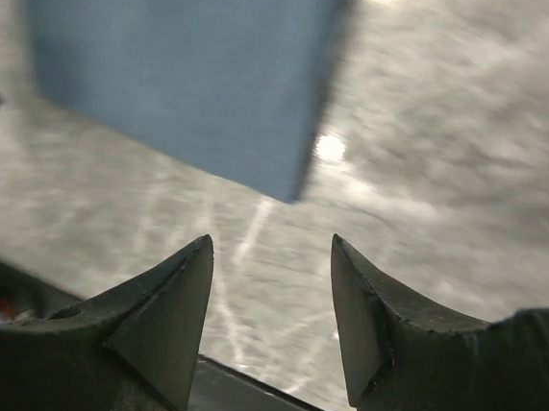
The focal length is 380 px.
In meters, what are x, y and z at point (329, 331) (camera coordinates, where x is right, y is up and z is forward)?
(0.036, -0.082, 0.245)

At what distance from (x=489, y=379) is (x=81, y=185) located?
337 millimetres

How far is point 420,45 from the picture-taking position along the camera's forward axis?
16.2cm

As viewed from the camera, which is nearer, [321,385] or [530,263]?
[530,263]

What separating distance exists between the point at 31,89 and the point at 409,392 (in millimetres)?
350

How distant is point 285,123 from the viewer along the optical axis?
198mm

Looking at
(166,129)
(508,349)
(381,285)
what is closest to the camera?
(508,349)

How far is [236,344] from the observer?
0.29 m

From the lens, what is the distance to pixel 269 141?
208mm

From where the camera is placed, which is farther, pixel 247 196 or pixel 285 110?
pixel 247 196

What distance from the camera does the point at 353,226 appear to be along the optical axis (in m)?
0.21

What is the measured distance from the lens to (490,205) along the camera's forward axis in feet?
0.56

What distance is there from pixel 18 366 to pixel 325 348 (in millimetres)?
226

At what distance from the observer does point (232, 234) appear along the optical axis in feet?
0.84

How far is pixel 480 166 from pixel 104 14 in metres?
0.23

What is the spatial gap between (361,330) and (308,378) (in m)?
0.21

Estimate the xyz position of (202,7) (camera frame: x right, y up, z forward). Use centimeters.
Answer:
(-3.7, 10.2, 19.3)

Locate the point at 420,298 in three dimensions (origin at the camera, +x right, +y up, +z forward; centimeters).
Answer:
(3.4, -2.1, 8.7)

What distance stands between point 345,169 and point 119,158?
17.5 cm

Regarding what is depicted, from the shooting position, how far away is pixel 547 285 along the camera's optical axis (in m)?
0.17

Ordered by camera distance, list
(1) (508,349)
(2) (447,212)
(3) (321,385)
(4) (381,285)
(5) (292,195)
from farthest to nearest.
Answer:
1. (3) (321,385)
2. (5) (292,195)
3. (2) (447,212)
4. (4) (381,285)
5. (1) (508,349)

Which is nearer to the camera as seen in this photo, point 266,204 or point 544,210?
point 544,210

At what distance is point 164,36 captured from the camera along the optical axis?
0.21 metres
